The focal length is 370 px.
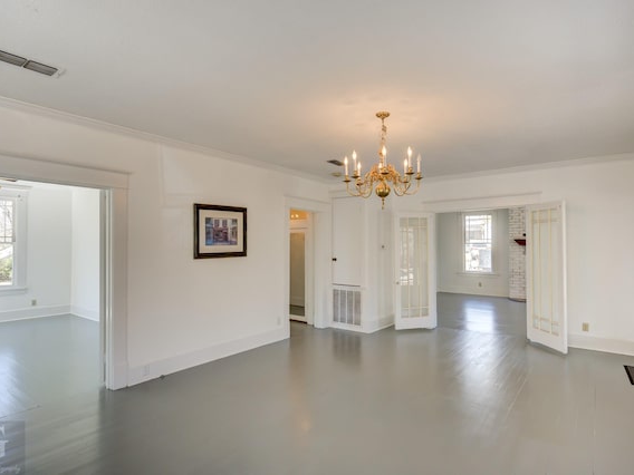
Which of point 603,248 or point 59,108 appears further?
point 603,248

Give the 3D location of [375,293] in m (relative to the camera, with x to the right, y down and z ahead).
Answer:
(1.04, 0.99, 6.51)

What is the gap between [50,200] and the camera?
770 centimetres

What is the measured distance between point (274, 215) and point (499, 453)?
402cm

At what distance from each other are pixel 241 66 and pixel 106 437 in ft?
9.52

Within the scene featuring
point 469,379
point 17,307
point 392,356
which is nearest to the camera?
point 469,379

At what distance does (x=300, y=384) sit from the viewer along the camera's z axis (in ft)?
12.9

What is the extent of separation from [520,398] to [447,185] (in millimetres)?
3771

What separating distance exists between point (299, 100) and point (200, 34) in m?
1.07

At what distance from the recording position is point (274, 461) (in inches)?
99.4

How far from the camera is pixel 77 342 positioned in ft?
18.5

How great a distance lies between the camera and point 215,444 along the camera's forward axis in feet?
8.94

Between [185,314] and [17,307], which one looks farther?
[17,307]

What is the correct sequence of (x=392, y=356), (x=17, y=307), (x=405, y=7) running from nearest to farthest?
(x=405, y=7), (x=392, y=356), (x=17, y=307)

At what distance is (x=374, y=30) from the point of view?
202 cm

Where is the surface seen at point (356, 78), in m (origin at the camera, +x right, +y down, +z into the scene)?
(0.28, -1.12, 2.59)

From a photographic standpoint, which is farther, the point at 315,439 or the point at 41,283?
the point at 41,283

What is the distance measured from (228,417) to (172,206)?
7.82ft

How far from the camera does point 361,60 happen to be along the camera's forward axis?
2.35m

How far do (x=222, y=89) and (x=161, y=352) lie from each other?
295 centimetres

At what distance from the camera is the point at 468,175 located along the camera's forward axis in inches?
239

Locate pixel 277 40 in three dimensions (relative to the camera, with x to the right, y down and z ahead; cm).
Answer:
(-23, -114, 213)

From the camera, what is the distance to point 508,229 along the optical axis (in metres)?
10.3
